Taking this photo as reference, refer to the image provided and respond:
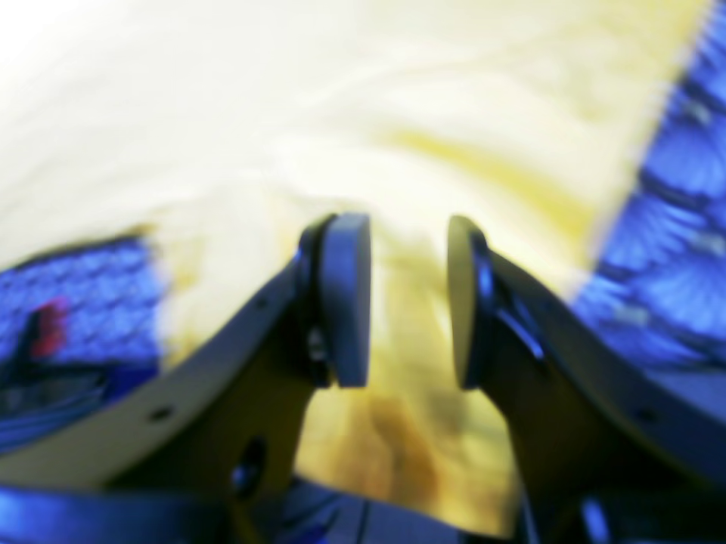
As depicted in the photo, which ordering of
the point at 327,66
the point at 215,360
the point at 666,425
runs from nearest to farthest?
the point at 666,425 < the point at 215,360 < the point at 327,66

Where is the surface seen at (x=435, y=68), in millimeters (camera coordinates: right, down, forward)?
(29, -81, 162)

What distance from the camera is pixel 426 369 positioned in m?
0.148

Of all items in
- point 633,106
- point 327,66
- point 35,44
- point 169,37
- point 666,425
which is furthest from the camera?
point 35,44

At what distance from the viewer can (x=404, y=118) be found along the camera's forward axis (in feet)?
0.537

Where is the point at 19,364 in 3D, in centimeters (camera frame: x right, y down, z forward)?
(-22.7, 6.2, 29.8)

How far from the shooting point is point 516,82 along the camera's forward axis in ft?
0.471

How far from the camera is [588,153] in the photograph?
127mm

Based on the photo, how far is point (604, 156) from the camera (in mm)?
125

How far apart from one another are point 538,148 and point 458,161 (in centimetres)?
2.8

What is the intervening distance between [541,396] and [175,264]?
0.199 metres

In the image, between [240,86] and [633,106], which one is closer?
[633,106]

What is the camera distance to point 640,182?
0.391 ft

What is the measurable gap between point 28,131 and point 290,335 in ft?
1.276

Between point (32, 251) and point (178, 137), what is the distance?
16.1 cm

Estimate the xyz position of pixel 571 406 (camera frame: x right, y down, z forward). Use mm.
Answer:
(33, 21, 62)

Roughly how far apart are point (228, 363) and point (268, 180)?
0.451 feet

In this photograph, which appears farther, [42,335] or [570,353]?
[42,335]

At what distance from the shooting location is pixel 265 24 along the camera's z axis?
21.7cm

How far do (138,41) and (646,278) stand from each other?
319 millimetres

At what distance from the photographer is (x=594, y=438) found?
57mm

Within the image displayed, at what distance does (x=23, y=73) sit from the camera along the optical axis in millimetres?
377

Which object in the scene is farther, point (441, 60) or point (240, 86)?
point (240, 86)
